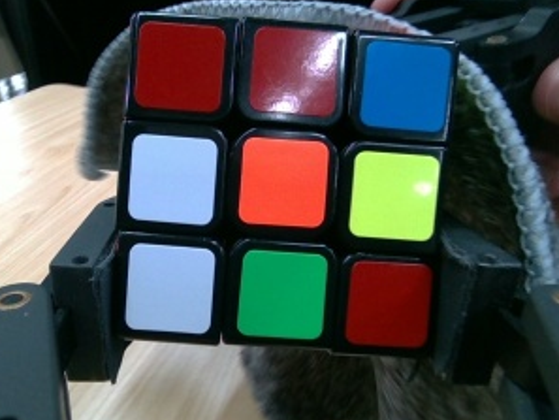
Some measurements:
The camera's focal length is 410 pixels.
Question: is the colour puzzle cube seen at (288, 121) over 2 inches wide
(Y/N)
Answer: Y

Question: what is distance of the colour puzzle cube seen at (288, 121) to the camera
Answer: roughly 76 millimetres

